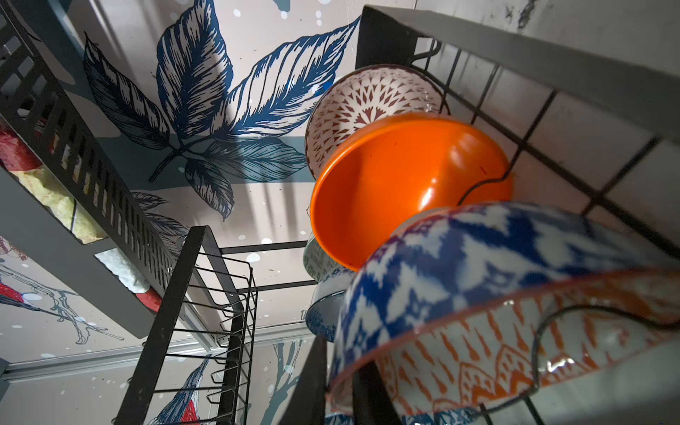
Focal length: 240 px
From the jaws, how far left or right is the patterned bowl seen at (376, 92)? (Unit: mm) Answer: 30 millimetres to the right
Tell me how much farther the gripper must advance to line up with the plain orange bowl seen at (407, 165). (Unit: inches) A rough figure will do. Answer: approximately 3 inches
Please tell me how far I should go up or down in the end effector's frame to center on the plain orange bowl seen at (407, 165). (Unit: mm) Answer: 44 millimetres up
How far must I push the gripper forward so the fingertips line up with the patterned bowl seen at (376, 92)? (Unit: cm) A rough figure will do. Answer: approximately 13 centimetres
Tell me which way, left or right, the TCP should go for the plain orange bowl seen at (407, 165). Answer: right
